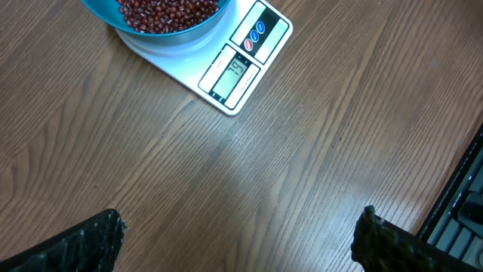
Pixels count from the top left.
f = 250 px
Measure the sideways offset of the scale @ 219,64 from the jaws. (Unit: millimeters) For the scale @ 219,64: 29 mm to the left.
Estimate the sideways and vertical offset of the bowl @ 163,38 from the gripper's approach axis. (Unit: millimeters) The sideways and vertical offset from the gripper's axis to the bowl @ 163,38 is 77 mm to the left and 53 mm up.
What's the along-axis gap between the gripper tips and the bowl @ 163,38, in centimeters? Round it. 18 cm forward.
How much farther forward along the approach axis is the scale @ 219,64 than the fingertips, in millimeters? 248 mm more.
